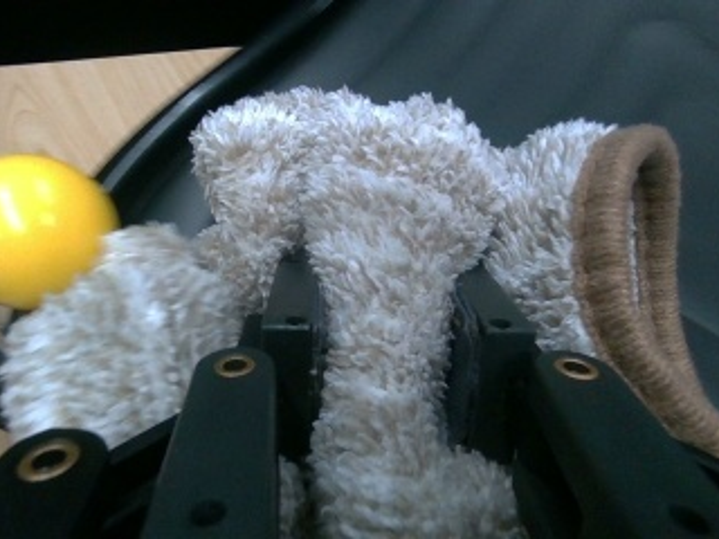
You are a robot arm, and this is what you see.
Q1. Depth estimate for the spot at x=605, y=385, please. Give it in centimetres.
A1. 7.1 centimetres

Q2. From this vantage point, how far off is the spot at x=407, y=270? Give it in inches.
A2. 3.8 inches

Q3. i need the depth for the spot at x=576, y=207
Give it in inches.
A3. 4.3 inches

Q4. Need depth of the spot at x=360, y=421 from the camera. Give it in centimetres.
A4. 8.4 centimetres

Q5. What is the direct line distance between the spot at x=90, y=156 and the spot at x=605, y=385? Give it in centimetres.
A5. 31.2 centimetres

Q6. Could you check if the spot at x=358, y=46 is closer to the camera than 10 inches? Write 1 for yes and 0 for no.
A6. 0

